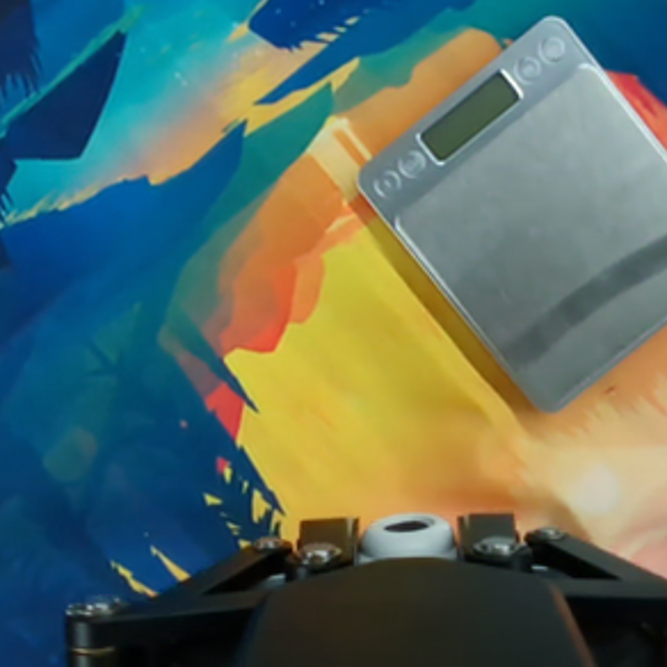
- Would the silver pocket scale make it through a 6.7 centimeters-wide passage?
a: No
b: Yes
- a: No
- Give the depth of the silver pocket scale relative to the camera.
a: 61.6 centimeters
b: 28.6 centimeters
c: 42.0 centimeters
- c: 42.0 centimeters
